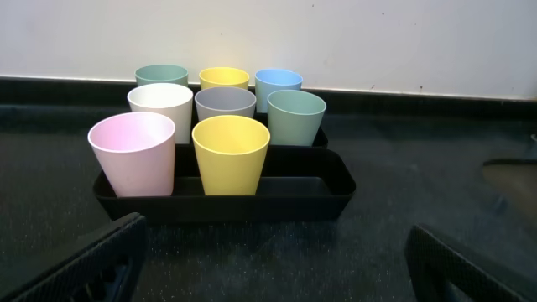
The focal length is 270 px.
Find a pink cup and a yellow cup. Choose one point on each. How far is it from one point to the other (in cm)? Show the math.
Pink cup: pixel (132, 155), depth ≈ 23.2 cm
Yellow cup: pixel (231, 155), depth ≈ 24.1 cm
Difference in the image plane ≈ 8.3 cm
Depth difference = 24.1 - 23.2 = 0.9 cm
Straight-line distance = √(difference in the image plane² + depth difference²) = √(8.3² + 0.9²) = 8.3 cm
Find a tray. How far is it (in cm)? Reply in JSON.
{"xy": [251, 205], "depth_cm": 27.1}
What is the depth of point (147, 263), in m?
0.239
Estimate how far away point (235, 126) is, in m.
0.297
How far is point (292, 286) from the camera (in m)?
0.232
